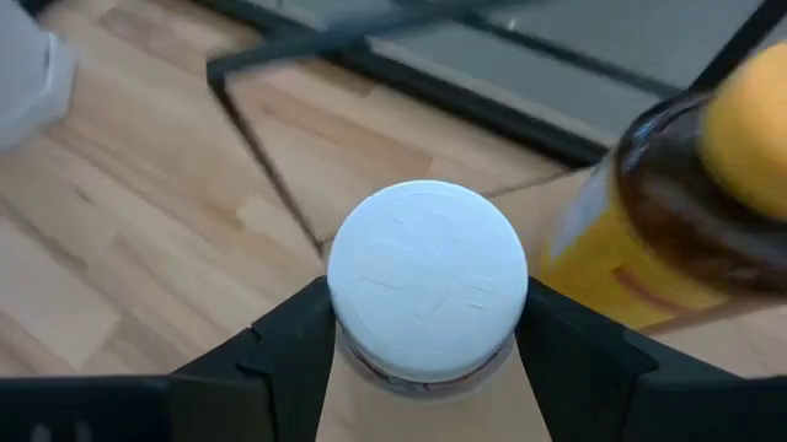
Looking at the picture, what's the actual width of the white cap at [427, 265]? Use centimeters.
About 4.9 cm across.
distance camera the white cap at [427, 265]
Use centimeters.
That's 9.7 cm.
